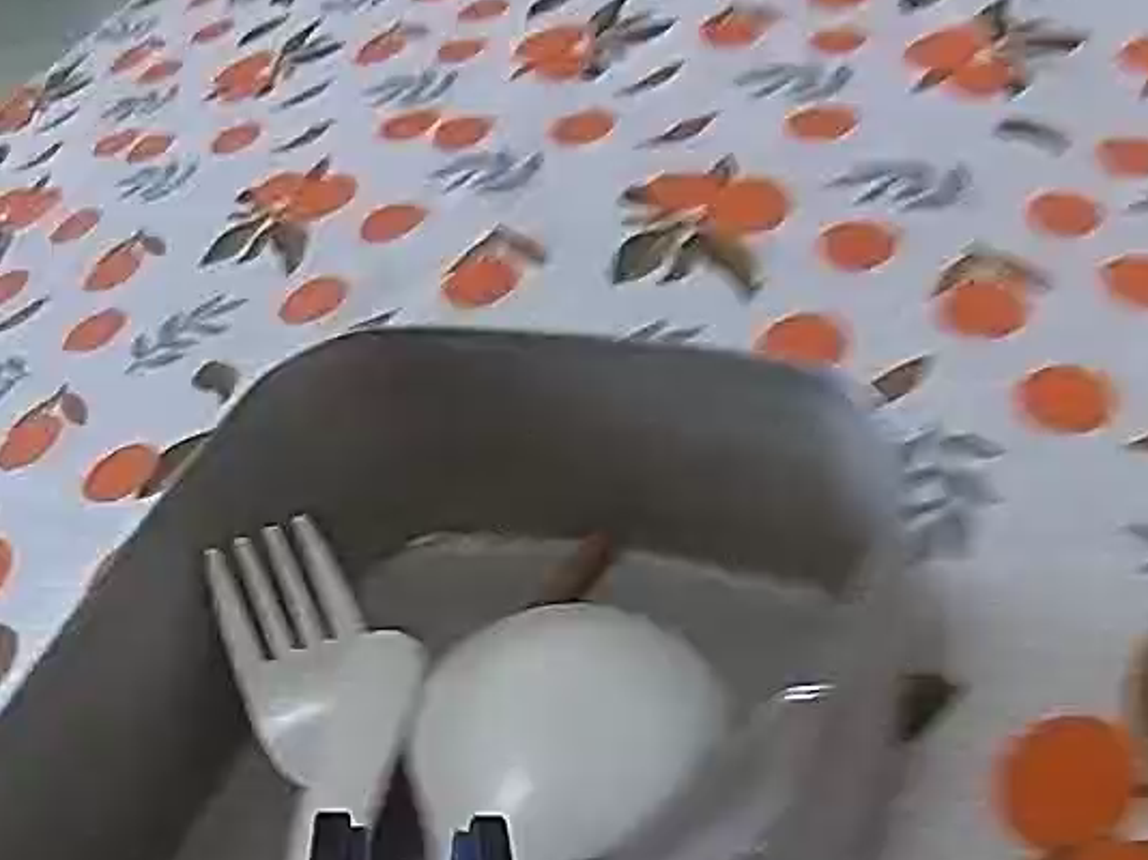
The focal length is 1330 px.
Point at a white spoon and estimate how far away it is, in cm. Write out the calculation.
Location: (568, 721)
Edge pixels: (419, 805), (702, 660)
Size in pixels = sqrt((702 - 419)^2 + (805 - 660)^2) = 318 px
Real size ≈ 5.2 cm
Depth = focal length * real size / size in pixels = 1330 * 5.2 / 318 = 21.7 cm
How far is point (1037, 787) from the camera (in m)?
0.194
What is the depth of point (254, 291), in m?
0.382
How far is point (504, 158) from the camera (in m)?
0.390
